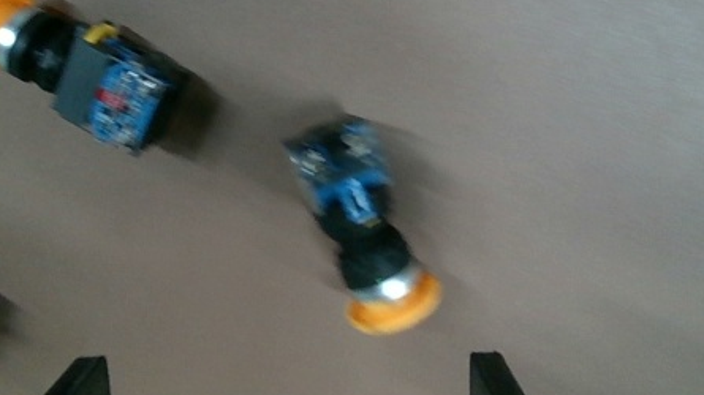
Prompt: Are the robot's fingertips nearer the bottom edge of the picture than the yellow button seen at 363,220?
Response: yes

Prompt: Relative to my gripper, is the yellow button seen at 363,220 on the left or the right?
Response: right

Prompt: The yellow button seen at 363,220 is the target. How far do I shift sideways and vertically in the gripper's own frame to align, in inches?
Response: 1 to the right, then 1 up

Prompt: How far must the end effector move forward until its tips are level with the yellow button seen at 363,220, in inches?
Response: 2

